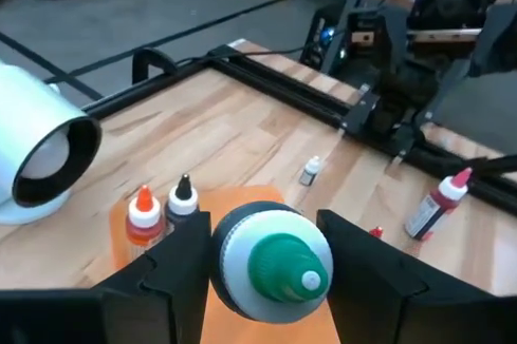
### What's the camera depth reading for the green-capped food coloring bottle located at <273, 266>? Measure in centimetres. Round it. Digits only.
8

### With the gripper opened to 4 centimeters, will the green-capped food coloring bottle located at <273, 266> fit between the fingers?
yep

